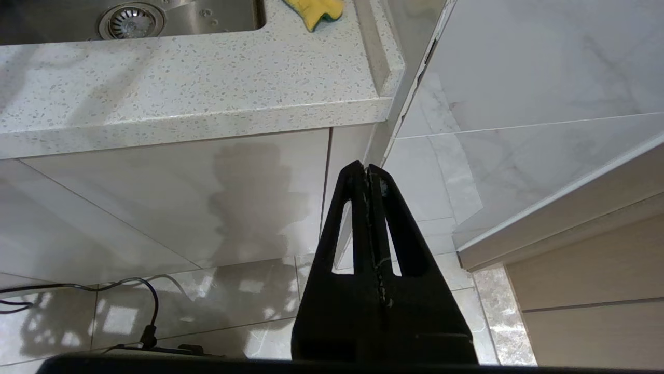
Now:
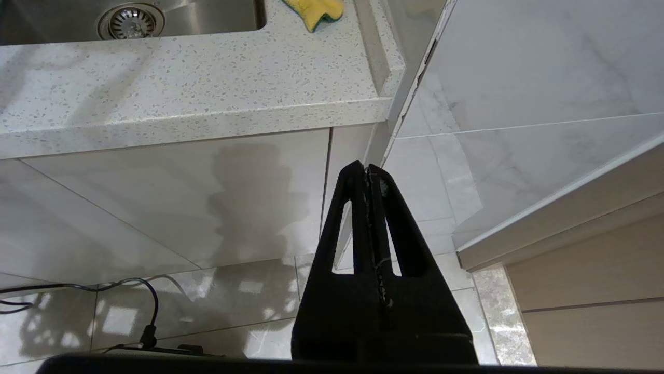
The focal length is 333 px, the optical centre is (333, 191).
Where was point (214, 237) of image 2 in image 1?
[214, 237]
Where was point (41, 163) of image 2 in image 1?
[41, 163]
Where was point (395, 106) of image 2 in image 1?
[394, 106]
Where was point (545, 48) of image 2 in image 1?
[546, 47]
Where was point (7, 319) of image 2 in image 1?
[7, 319]
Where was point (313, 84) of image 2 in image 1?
[312, 84]
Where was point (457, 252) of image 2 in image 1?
[458, 252]
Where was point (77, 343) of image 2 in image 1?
[77, 342]
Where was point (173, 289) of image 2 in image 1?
[173, 288]
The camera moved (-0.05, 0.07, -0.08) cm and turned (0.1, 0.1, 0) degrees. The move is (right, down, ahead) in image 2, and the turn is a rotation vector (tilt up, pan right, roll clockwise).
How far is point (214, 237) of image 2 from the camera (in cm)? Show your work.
Match in image 1: (214, 237)
Lens distortion: small
Corrected for the turn = (214, 237) rotated by (-0.1, -0.1, 0) degrees = (213, 238)
Disparity in x = 213 - 214 = -1 px, too small to triangulate
Depth by eye ≈ 71.1 cm
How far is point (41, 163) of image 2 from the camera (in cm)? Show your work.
Match in image 1: (41, 163)
Lens distortion: small
Corrected for the turn = (41, 163) rotated by (-0.1, -0.1, 0) degrees = (40, 164)
Disparity in x = 40 - 41 = -1 px, too small to triangulate
Depth by eye ≈ 34.7 cm
